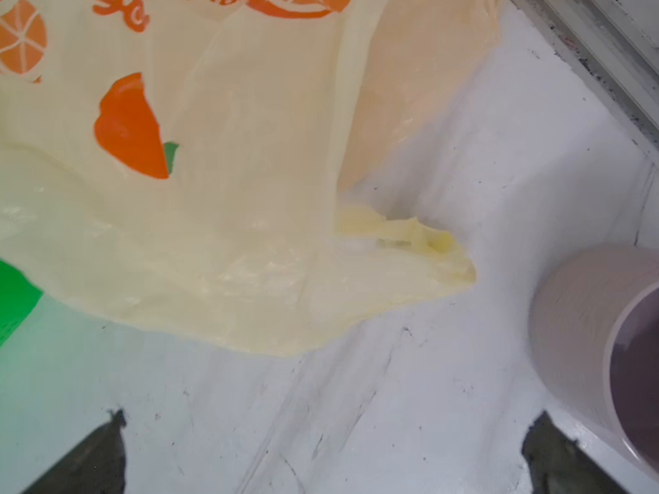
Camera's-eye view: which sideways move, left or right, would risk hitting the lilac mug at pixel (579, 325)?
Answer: Right.
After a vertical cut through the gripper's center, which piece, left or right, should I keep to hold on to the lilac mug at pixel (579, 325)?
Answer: Right.
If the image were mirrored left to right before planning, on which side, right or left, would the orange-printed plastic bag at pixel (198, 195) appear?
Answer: Right.
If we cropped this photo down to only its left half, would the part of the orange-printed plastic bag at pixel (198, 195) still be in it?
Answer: Yes.
